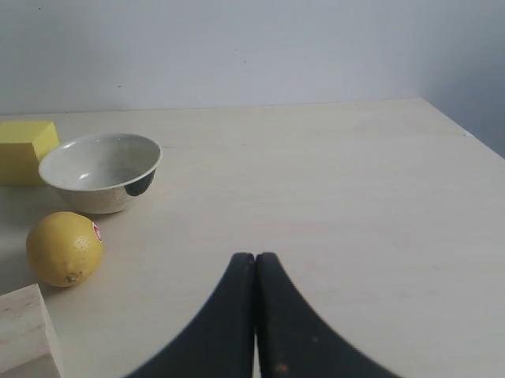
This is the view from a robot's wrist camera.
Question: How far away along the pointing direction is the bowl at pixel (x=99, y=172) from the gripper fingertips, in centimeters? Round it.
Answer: about 35 cm

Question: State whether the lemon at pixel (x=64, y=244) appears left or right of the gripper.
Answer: left

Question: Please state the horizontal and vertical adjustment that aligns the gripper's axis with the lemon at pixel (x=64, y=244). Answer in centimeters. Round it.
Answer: left by 15 cm, down by 9 cm

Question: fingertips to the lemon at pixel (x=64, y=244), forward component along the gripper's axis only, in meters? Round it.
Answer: about 0.18 m

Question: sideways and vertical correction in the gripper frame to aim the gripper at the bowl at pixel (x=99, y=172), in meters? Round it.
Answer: left by 0.18 m, down by 0.09 m

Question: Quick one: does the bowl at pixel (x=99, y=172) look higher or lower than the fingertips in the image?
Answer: higher

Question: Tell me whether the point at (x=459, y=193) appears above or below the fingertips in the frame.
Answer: above

